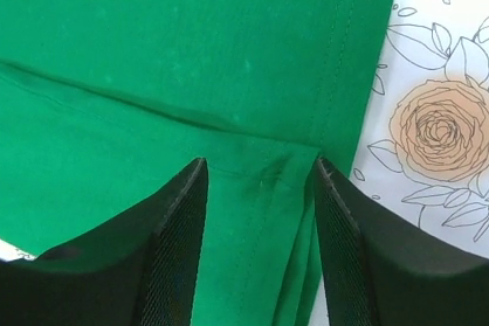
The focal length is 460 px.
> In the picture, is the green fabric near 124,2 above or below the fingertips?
above
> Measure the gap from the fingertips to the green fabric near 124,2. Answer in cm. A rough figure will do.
10 cm
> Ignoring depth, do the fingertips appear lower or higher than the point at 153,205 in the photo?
higher
